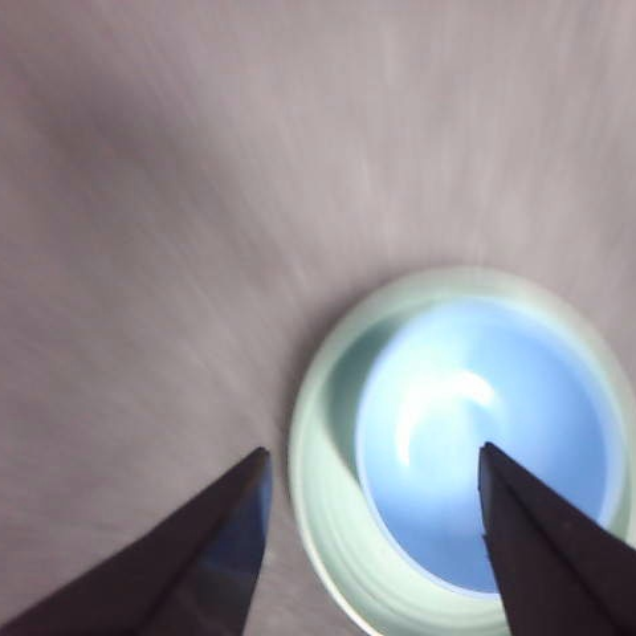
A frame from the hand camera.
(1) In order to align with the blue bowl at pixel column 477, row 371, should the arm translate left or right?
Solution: right
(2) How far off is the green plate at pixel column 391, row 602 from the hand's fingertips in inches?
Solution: 8.6
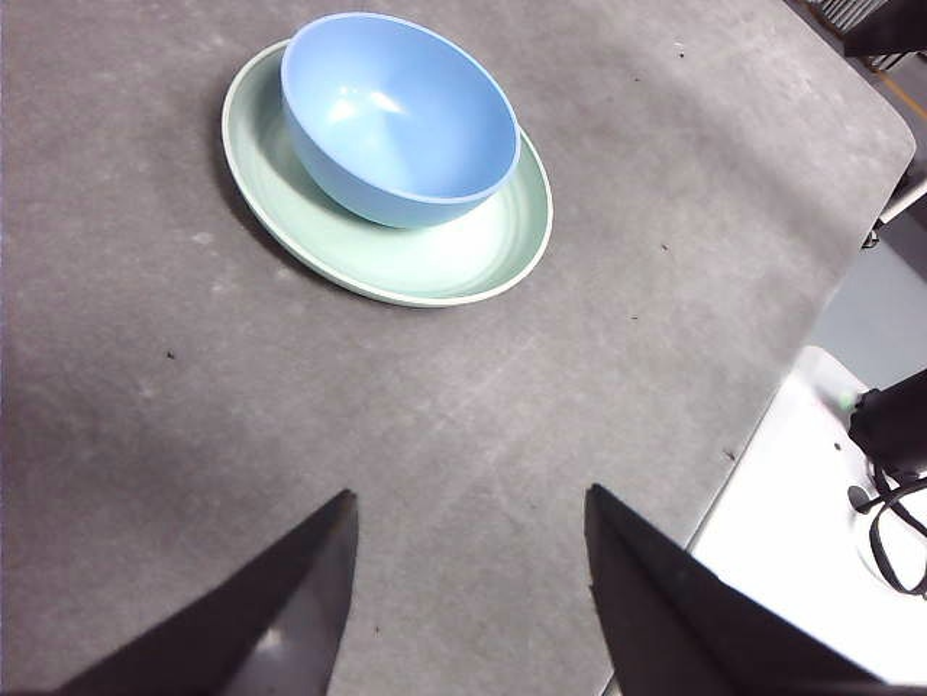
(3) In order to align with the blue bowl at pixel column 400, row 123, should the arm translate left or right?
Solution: left
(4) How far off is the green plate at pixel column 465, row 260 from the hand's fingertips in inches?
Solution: 11.3
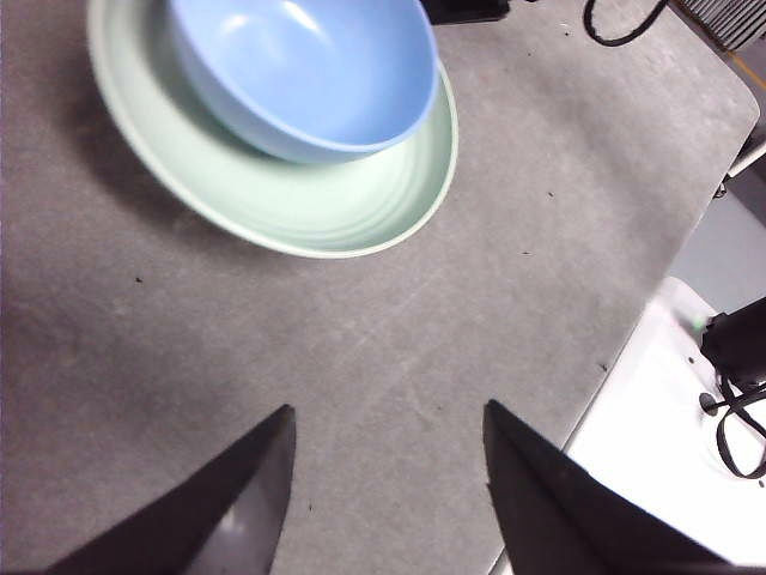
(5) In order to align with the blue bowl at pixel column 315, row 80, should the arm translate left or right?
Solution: left
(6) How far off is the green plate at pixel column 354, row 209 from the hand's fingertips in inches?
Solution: 10.5
